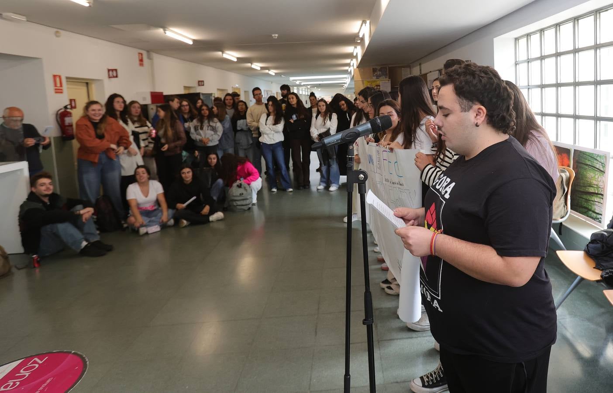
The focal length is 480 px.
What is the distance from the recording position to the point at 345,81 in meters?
28.3

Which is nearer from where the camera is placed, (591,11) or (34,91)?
(591,11)

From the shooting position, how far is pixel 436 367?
2.58 m

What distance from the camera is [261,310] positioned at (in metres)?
3.60

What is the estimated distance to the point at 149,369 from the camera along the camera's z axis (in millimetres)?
2867

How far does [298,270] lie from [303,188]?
14.7 feet

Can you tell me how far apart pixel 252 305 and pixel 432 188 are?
2473 mm

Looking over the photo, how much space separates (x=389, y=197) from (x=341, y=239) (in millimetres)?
2006

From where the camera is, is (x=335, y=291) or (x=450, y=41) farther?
(x=450, y=41)

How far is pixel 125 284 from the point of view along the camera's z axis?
4.40 meters

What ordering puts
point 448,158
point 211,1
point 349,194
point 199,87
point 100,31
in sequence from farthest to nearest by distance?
point 199,87
point 100,31
point 211,1
point 448,158
point 349,194

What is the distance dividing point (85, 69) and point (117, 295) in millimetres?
5747

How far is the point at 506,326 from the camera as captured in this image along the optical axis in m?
1.32

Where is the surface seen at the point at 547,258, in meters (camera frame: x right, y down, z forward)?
(2.17, 0.56, 4.30)

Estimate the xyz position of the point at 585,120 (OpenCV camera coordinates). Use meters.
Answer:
(2.73, -0.74, 4.66)

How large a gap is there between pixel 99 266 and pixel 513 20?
5.53 m

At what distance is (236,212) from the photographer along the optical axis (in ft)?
23.4

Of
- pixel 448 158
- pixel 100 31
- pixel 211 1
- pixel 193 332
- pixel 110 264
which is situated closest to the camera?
pixel 448 158

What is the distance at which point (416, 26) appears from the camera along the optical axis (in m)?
6.92

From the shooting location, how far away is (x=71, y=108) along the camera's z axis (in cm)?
804

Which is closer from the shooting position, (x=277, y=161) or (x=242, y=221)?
(x=242, y=221)

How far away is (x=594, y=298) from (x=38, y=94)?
7.55 metres

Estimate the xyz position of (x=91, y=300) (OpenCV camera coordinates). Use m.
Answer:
(-1.83, 0.88, 4.06)
